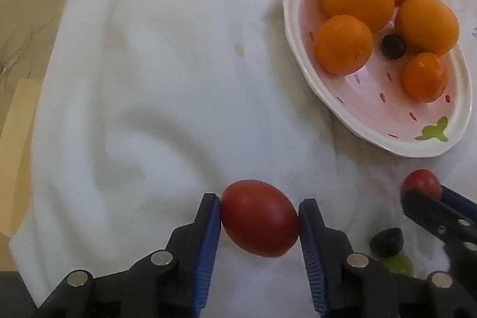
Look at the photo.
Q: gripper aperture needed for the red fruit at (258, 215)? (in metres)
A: Approx. 0.038 metres
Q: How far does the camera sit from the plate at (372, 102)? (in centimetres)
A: Approx. 21.8 centimetres
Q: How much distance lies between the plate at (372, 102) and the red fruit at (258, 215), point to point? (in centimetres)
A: Approx. 15.2 centimetres
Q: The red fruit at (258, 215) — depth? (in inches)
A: Approx. 4.4 inches
